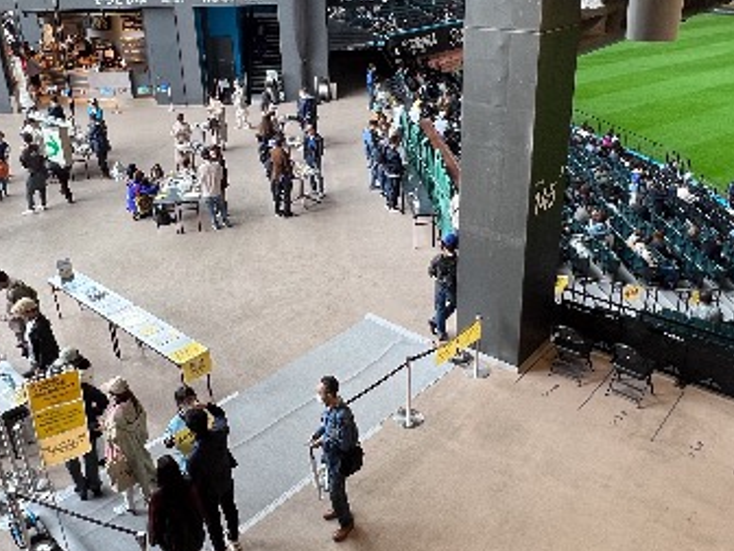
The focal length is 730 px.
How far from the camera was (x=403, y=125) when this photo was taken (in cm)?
1609

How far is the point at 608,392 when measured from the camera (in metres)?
8.47

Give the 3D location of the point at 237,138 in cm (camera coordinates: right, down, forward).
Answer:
(-328, -356, 1855)

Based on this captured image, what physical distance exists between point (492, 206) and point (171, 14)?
15756 mm

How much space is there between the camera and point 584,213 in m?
13.9

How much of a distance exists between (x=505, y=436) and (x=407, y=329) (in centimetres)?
255

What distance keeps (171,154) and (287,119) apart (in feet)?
11.8

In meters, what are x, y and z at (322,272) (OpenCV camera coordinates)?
(-0.68, -0.11, 11.59)

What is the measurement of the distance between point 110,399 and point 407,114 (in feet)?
37.6

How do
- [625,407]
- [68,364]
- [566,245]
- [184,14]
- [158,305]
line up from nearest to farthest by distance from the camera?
[68,364], [625,407], [158,305], [566,245], [184,14]

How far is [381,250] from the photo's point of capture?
40.3ft

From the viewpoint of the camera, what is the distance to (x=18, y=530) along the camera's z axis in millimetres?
6455

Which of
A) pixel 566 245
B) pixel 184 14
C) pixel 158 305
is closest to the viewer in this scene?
pixel 158 305

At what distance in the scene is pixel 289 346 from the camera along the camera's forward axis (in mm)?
9659

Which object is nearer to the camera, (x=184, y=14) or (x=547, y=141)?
(x=547, y=141)

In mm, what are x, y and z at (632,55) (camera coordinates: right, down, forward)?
(12379, -10311, 33014)

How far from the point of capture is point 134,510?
275 inches

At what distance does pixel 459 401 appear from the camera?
8.45m

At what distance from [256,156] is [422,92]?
20.1ft

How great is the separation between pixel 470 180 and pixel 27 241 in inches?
328

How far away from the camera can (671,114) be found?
24758 millimetres

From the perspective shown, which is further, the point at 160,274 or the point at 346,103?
the point at 346,103

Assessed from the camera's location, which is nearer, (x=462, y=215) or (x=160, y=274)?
(x=462, y=215)
